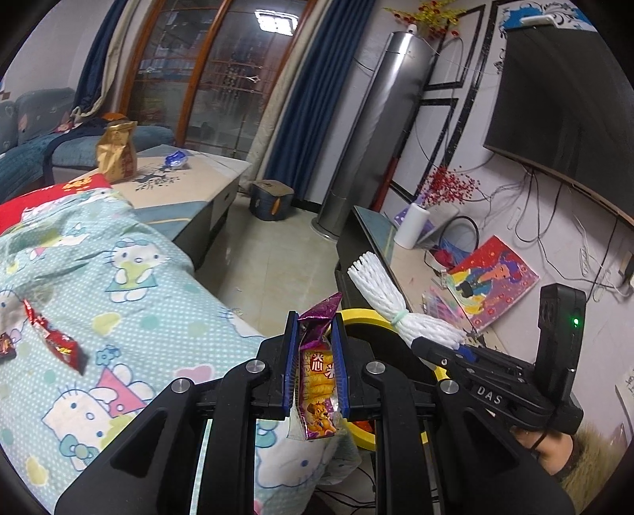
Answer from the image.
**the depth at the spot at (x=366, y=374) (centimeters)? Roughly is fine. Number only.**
8

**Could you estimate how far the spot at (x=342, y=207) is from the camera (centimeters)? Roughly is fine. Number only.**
179

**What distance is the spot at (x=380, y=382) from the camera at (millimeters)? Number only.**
71

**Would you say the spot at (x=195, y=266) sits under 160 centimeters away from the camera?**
Yep.

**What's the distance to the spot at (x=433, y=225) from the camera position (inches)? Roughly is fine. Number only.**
43

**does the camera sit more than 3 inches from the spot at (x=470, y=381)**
Yep.

